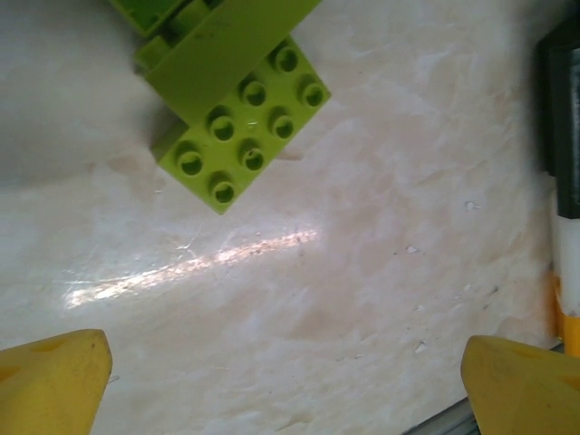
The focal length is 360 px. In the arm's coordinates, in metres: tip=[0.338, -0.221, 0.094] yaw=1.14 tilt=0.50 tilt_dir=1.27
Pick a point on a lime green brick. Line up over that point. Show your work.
Lime green brick: pixel (216, 156)
Spot straight below the gripper: (202, 237)
Gap right in the image: about 0.002 m
Gap up in the image: about 0.039 m
Image right, in the arm's axes = (cos(yaw), sin(yaw)) = (cos(1.14), sin(1.14)) = (0.418, 0.909)
Image up, in the arm's axes = (-sin(yaw), cos(yaw)) = (-0.909, 0.418)
Move = gap right * image right + gap up * image up = 0.002 * (0.418, 0.909) + 0.039 * (-0.909, 0.418) = (-0.035, 0.018) m
Goal = tip + move = (0.338, -0.221) + (-0.035, 0.018) = (0.303, -0.203) m
Distance to move = sqrt((-0.035)^2 + 0.018^2) = 0.039 m
Lined up already (within 0.02 m)? 0.039 >= 0.02, so no
